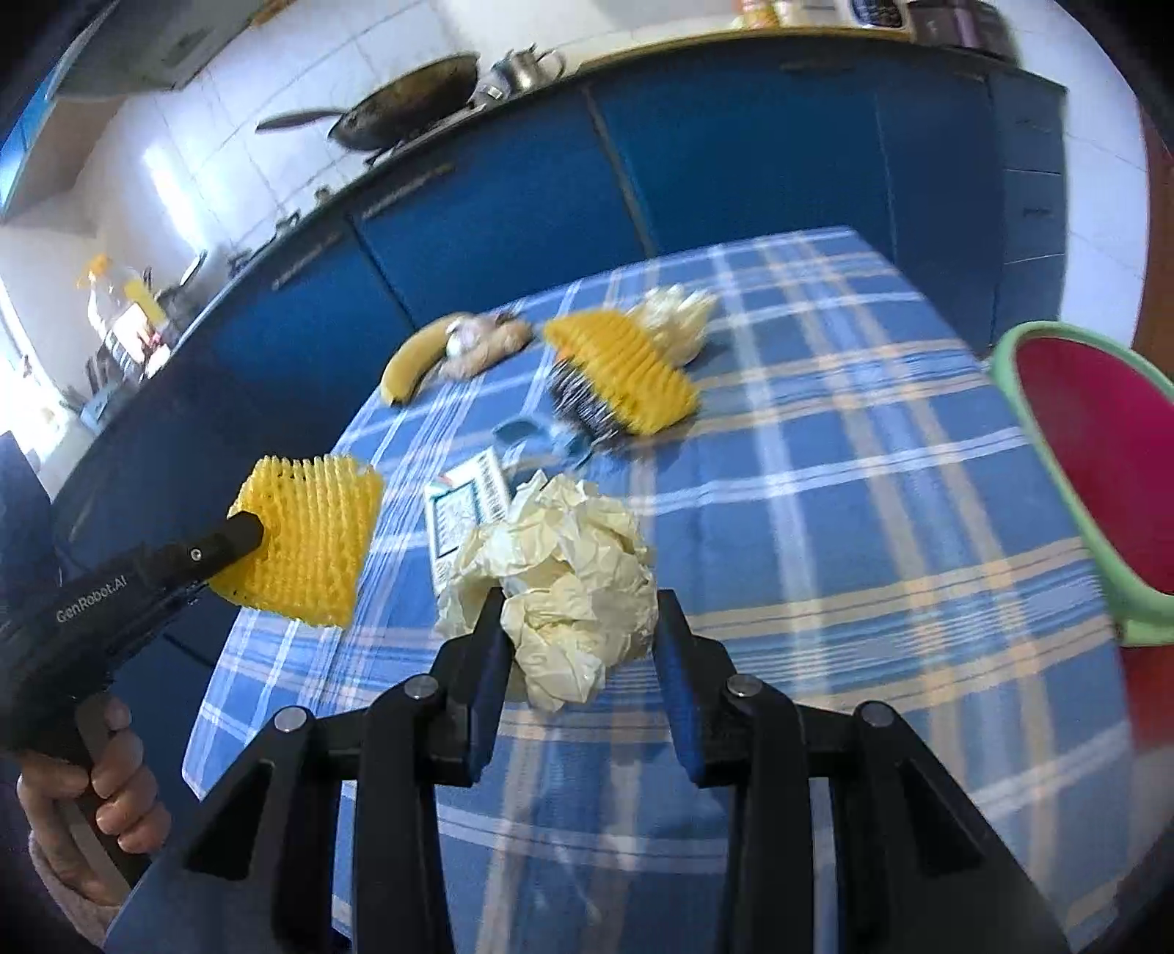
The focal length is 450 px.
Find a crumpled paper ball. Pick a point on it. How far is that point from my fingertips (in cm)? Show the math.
Where the fingertips would meet: at (587, 610), depth ≈ 12.9 cm
Crumpled paper ball: at (565, 580), depth ≈ 10.5 cm
Ahead = object depth - fingertip depth = 10.5 - 12.9 = -2.4 cm
Right of the fingertips ≈ -0.6 cm
Down from the fingertips ≈ -1.4 cm
Straight-line distance = √(ahead² + right² + down²) = √((-2.4)² + (-0.6)² + (-1.4)²) = 2.8 cm
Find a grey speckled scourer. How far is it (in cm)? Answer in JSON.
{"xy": [576, 404], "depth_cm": 24.4}
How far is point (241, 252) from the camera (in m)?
0.872
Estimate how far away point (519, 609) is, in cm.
10.4
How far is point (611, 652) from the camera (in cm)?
10.0
